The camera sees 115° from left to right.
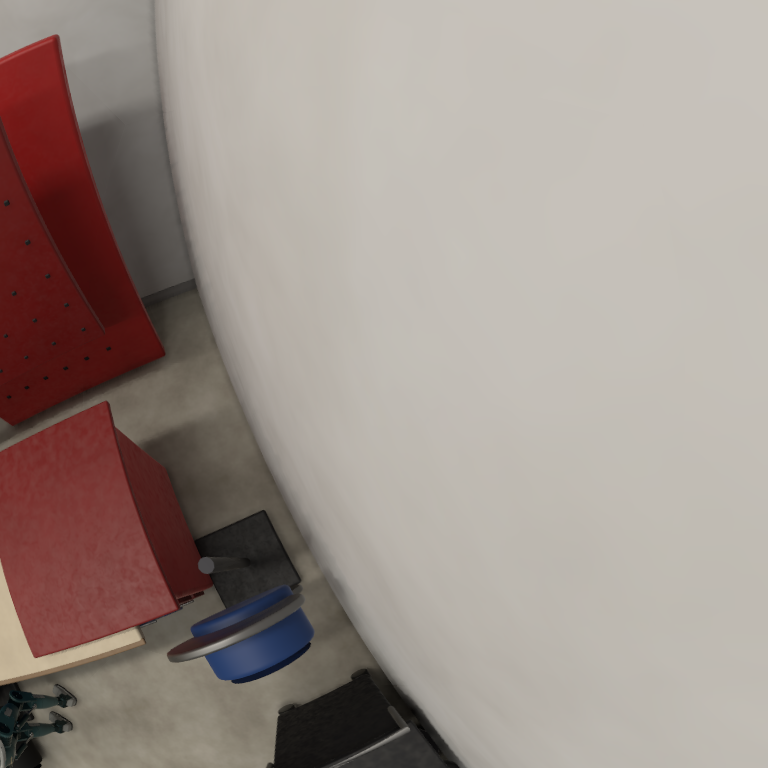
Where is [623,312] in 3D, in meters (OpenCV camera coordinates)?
(0.065, -0.019, 0.089)

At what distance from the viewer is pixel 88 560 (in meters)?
1.097

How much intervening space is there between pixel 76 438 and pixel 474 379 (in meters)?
1.800

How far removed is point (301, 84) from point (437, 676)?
0.774 metres

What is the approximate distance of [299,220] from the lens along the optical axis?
0.271 metres

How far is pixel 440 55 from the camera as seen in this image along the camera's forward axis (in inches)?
3.87

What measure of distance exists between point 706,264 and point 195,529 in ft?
8.519

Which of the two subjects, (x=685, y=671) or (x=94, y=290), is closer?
(x=685, y=671)

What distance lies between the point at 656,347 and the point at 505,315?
0.058 metres

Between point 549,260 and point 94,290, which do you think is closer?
point 549,260

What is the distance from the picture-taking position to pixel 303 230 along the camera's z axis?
0.272 m

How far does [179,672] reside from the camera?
1.668 m

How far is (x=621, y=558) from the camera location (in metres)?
0.115

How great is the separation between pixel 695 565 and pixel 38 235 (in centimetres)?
170.8

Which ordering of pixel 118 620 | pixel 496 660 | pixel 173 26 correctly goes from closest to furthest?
pixel 496 660
pixel 173 26
pixel 118 620

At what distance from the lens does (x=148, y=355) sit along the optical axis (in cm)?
242.7

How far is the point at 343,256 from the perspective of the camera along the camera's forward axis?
0.750 ft

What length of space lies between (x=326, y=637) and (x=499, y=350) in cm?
248.1

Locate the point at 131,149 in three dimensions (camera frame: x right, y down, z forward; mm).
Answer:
(-1440, -1337, 1562)

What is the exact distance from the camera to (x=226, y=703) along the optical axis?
1.650 metres

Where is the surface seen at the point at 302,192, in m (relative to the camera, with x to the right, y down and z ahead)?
(-0.058, -0.137, 0.246)

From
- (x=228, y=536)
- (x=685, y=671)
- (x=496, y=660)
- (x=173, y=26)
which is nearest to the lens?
(x=685, y=671)

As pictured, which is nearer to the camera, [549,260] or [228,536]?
[549,260]
